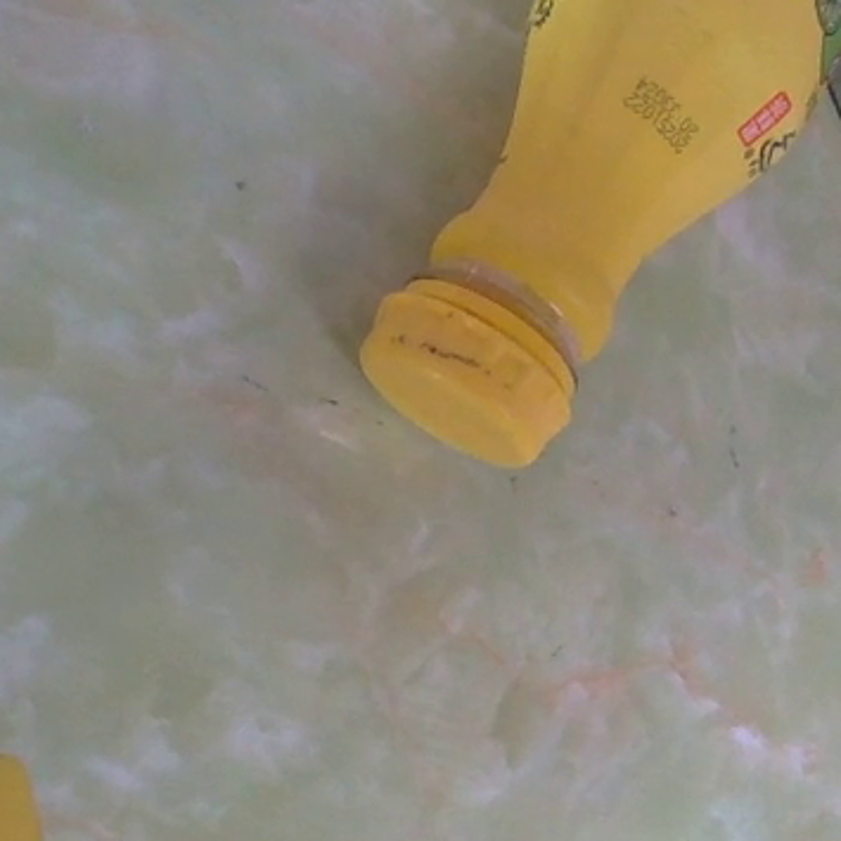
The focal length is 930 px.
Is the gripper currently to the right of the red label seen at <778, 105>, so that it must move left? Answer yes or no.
no

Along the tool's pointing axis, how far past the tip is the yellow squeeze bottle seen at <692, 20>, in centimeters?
13.0 centimeters

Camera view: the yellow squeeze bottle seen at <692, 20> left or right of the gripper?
right

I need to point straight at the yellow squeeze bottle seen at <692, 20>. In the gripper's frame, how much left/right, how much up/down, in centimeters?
3.6 centimeters to the right, 5.9 centimeters up

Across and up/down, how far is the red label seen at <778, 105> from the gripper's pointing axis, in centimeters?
5.6 centimeters to the right, 4.3 centimeters up

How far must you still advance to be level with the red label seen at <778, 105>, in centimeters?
13.4 centimeters

